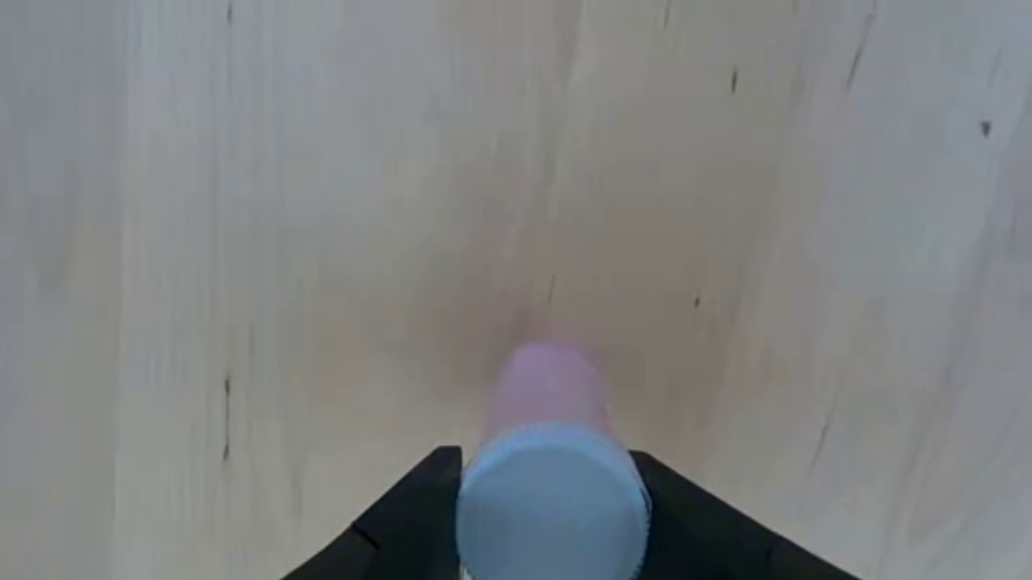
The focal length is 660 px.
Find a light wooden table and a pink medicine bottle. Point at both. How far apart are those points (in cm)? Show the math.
Light wooden table: pixel (137, 283), depth ≈ 15.0 cm
Pink medicine bottle: pixel (542, 487), depth ≈ 8.3 cm
Gap in the image plane ≈ 9.4 cm
Depth gap = 15.0 − 8.3 = 6.7 cm
Total distance = √(gap in the image plane² + depth gap²) = √(9.4² + 6.7²) = 11.5 cm
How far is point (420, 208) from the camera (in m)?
0.14
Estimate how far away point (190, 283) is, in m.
0.15
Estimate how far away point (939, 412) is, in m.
0.15
